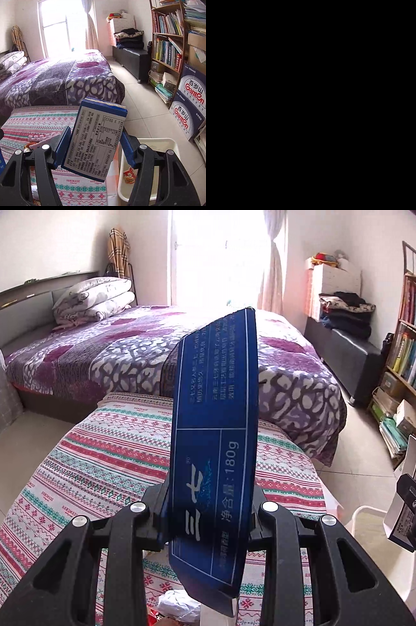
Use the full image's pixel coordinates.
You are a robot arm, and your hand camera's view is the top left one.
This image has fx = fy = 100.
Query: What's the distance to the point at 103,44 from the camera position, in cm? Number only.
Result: 211.6
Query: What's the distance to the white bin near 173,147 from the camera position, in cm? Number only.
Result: 28.2
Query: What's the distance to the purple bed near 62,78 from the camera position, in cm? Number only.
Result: 56.0
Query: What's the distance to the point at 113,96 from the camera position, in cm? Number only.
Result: 53.3
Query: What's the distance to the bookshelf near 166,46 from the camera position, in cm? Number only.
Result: 70.5
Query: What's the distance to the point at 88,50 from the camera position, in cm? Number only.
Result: 146.9
